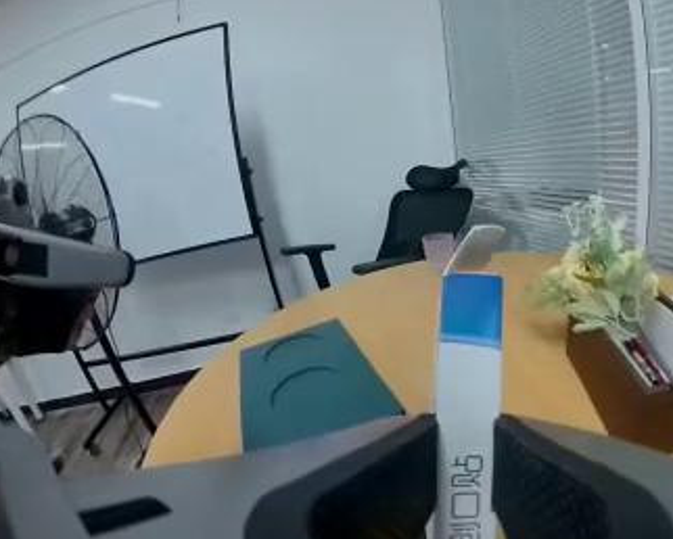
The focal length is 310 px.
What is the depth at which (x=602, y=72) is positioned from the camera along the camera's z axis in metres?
0.504

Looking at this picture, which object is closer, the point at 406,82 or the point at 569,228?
the point at 569,228

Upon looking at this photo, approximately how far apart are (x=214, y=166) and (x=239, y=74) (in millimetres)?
603

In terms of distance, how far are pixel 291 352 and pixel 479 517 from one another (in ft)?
1.178

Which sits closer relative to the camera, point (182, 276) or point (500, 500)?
point (500, 500)

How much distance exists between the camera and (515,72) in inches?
33.92

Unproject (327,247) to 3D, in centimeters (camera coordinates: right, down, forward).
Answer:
(-4.3, -9.6, 145.0)

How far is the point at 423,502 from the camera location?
0.307ft

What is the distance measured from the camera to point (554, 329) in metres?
0.410

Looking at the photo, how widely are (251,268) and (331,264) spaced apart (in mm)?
417

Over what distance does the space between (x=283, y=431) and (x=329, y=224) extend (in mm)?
1466

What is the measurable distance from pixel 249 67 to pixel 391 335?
5.252 feet

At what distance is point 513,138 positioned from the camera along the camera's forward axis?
0.969m

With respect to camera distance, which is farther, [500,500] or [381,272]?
[381,272]

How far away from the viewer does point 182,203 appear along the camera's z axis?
4.461 ft

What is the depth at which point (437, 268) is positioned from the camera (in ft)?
2.411

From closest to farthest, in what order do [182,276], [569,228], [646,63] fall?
1. [646,63]
2. [569,228]
3. [182,276]

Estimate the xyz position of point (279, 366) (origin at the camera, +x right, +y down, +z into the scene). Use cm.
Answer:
(-7.4, 11.9, 40.6)

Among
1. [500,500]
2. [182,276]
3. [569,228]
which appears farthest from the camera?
[182,276]

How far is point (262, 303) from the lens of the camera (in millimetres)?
1810

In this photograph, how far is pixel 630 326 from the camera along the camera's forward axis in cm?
21.5

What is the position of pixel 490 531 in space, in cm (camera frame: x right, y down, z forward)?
(4.8, 10.0, 8.9)

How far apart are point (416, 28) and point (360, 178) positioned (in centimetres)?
84.9
